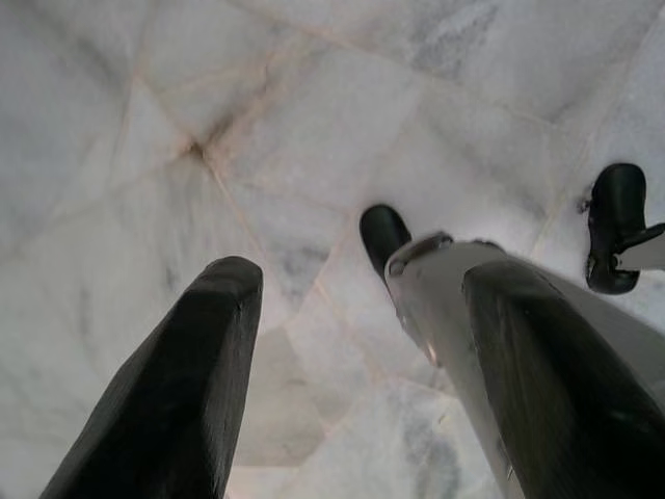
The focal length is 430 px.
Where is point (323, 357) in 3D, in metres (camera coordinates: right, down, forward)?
(-0.023, 0.180, 0.697)

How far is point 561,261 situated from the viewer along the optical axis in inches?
25.13

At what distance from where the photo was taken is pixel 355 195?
0.641 m

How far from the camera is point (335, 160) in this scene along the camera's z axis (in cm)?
63.3

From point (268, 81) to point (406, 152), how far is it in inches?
9.02

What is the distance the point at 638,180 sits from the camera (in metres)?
0.593

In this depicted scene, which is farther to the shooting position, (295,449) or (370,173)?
(295,449)

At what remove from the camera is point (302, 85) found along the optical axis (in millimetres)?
616

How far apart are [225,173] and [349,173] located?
0.626ft

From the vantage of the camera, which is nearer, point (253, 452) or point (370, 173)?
point (370, 173)

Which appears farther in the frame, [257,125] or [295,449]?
[295,449]

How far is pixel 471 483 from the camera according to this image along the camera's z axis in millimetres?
724

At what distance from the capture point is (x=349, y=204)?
0.644 m

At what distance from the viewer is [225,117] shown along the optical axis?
632mm

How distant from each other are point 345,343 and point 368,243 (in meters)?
0.173

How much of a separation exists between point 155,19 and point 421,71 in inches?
15.58

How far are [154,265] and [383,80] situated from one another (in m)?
0.464

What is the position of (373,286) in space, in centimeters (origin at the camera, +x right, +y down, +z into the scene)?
(5.7, 5.9, 66.5)

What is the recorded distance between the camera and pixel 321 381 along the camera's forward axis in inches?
27.81

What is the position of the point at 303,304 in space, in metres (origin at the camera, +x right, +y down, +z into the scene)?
(-0.054, 0.089, 0.680)

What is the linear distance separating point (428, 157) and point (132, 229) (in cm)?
48.1
